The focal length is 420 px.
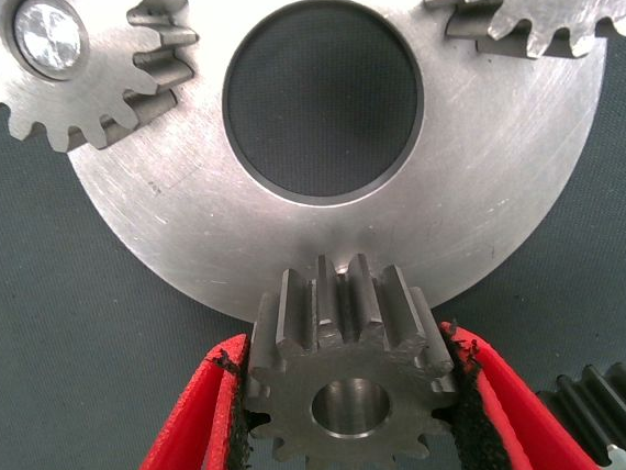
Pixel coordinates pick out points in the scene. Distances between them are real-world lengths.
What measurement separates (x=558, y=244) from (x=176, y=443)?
0.399 feet

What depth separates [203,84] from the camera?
10.2cm

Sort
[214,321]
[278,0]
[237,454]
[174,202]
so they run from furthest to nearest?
[214,321] → [174,202] → [278,0] → [237,454]

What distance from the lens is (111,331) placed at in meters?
0.145

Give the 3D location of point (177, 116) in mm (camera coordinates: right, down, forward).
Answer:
(-34, -30, 105)

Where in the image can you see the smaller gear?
(349, 382)

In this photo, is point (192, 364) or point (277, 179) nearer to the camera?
point (277, 179)

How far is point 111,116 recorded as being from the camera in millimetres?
80

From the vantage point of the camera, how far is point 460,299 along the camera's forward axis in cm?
13.9

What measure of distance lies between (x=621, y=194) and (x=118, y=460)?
0.208 metres

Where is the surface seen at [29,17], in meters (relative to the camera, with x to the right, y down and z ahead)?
(-0.052, -0.040, 0.075)

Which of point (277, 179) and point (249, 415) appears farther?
point (277, 179)

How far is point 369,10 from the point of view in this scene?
9.7 centimetres

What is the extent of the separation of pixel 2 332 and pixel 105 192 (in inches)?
3.02

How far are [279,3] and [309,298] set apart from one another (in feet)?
0.219

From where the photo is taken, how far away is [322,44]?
104mm

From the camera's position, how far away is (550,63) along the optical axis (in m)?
0.100

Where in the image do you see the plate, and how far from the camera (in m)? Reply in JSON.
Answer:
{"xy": [498, 168], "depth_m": 0.112}

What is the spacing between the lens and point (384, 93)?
0.361 ft
